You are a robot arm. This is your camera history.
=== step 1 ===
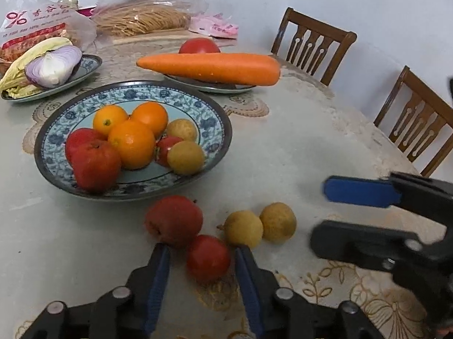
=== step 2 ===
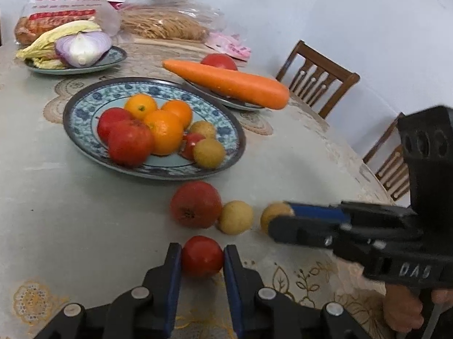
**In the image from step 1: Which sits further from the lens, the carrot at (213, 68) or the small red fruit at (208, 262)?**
carrot

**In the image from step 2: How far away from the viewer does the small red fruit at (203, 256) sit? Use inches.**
4.4

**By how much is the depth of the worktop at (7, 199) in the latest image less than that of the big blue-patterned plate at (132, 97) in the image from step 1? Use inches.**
4.6

